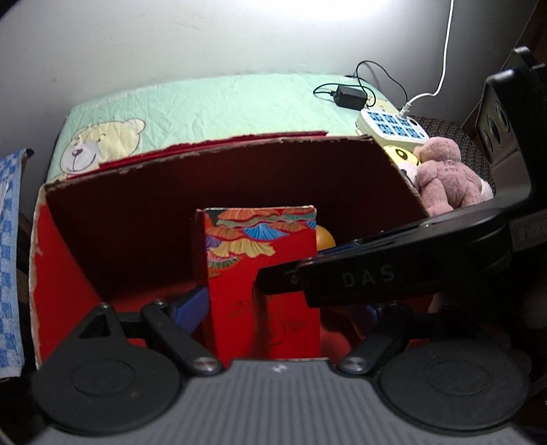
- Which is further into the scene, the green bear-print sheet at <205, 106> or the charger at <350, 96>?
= charger
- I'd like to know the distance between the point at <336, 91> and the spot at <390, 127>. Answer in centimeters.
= 14.5
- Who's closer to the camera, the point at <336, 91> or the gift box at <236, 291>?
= gift box at <236, 291>
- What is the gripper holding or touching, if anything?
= A red box with a colorful pattern
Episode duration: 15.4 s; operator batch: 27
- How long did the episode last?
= 15.4 s
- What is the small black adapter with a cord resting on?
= The black adapter is resting on the pale green sheet.
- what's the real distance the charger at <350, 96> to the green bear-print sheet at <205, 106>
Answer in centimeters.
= 30.6
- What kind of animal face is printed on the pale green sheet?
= A cartoon bear face is printed on it.
